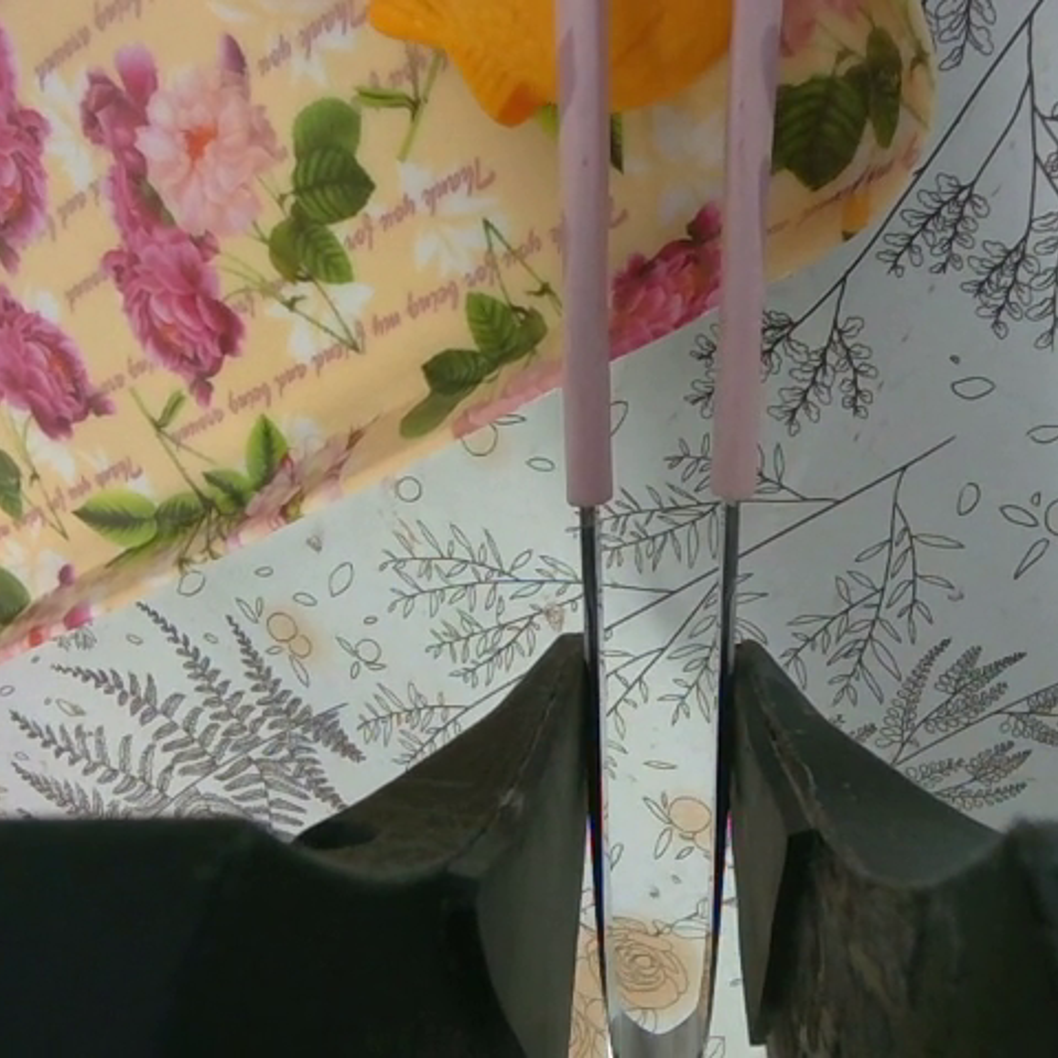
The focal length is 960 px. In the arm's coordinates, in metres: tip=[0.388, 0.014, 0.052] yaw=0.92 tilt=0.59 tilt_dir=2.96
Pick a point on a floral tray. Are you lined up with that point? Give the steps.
Floral tray: at (139, 241)
Where the gripper would land: (732, 553)
Gap right in the image: about -0.127 m
Gap up in the image: about 0.060 m
Image right, in the arm's axes = (cos(yaw), sin(yaw)) = (cos(0.92), sin(0.92)) = (0.606, 0.796)
Image up, in the arm's axes = (-sin(yaw), cos(yaw)) = (-0.796, 0.606)
Move = gap right * image right + gap up * image up = -0.127 * (0.606, 0.796) + 0.060 * (-0.796, 0.606) = (-0.125, -0.065) m
Target = tip + move = (0.388, 0.014) + (-0.125, -0.065) = (0.263, -0.051) m
Distance to move = sqrt((-0.125)^2 + (-0.065)^2) = 0.141 m
Lined up (within 0.02 m)? 0.141 >= 0.02, so no
